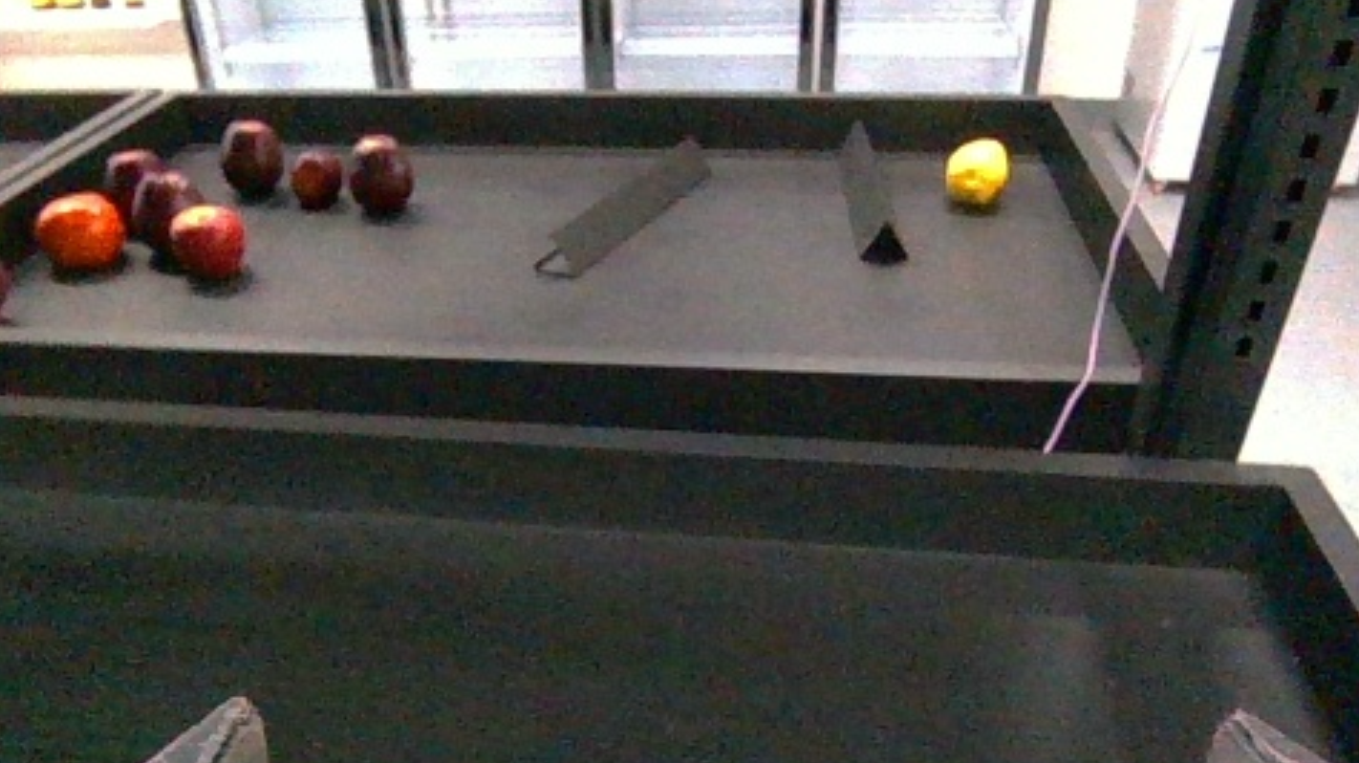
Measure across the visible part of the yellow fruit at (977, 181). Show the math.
Physical span ≈ 8.4 cm
Opposite edges: (977, 139), (977, 213)
Span in the image = 213 - 139 = 74 px
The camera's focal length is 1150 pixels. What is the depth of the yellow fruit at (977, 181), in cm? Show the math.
Distance from the camera = focal length · physical span / span in the image = 1150 · 8.4 / 74 = 130.5 cm
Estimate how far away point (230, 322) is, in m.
1.097
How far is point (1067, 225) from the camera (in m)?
1.251
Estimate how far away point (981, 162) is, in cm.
128.2
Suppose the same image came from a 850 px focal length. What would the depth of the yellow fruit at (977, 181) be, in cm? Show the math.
Distance from the camera = focal length · physical span / span in the image = 850 · 8.4 / 74 = 96.5 cm
